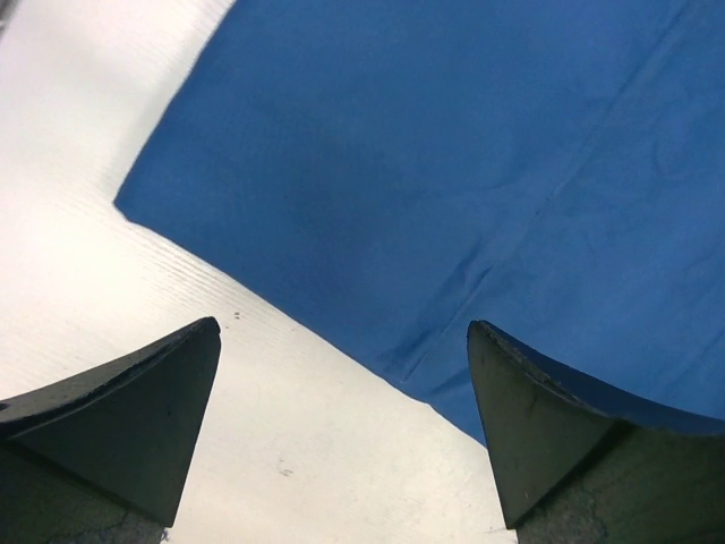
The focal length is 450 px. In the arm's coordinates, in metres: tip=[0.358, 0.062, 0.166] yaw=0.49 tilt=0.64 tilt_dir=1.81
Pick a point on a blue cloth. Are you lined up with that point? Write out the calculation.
Blue cloth: pixel (406, 170)
Spot straight below the gripper: (315, 244)
Error right in the image: about 0.058 m
Error up in the image: about 0.046 m
Image right, in the arm's axes = (cos(yaw), sin(yaw)) = (cos(0.49), sin(0.49)) = (0.882, 0.471)
Image up, in the arm's axes = (-sin(yaw), cos(yaw)) = (-0.471, 0.882)
Move = error right * image right + error up * image up = 0.058 * (0.882, 0.471) + 0.046 * (-0.471, 0.882) = (0.029, 0.068) m
Goal = tip + move = (0.358, 0.062) + (0.029, 0.068) = (0.387, 0.130) m
Distance to move = sqrt(0.029^2 + 0.068^2) = 0.074 m
Lined up (within 0.02 m)? 0.074 >= 0.02, so no
